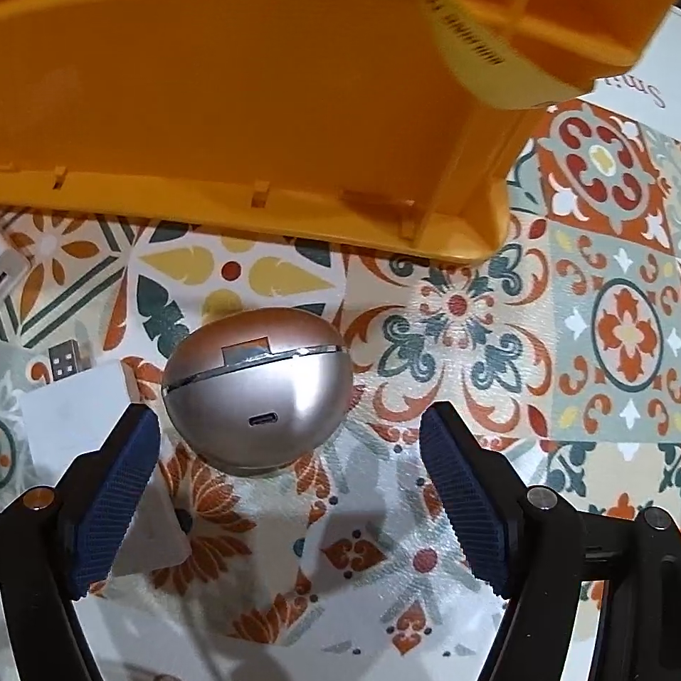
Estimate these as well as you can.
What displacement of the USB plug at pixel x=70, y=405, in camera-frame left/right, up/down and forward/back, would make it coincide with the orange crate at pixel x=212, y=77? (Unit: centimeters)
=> 5.8 right, 9.8 up and 3.5 back
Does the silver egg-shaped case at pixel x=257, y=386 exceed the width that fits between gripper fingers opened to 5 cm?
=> yep
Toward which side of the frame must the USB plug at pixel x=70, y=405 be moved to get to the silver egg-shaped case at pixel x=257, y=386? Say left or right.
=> right
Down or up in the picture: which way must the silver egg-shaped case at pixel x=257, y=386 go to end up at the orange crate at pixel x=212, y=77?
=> up
